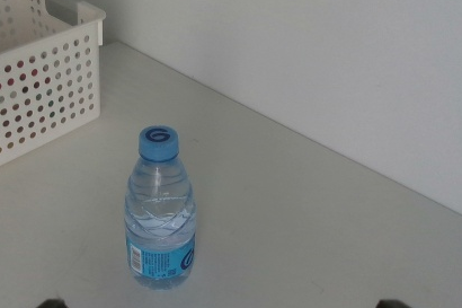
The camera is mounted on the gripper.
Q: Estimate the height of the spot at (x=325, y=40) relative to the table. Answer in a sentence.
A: Measured up from the table, the spot at (x=325, y=40) is at 6 inches.
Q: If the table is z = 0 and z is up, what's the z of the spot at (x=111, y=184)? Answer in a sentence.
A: The spot at (x=111, y=184) is 0 inches above the table.
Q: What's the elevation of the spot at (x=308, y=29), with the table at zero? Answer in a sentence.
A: Relative to the table, the height of the spot at (x=308, y=29) is 6 inches.
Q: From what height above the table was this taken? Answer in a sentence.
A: The lens's height over the table is 16 inches.
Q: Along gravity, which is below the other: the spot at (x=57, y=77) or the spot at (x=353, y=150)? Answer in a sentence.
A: The one that's lower is the spot at (x=353, y=150).
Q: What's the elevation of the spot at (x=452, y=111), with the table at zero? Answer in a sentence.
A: Measured up from the table, the spot at (x=452, y=111) is at 5 inches.
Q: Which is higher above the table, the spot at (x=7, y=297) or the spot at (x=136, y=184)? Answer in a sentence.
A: The one that's higher is the spot at (x=136, y=184).
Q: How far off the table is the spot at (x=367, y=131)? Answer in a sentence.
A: The spot at (x=367, y=131) is 2 inches above the table.
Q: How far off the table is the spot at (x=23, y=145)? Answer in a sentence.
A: Relative to the table, the height of the spot at (x=23, y=145) is 1 inch.
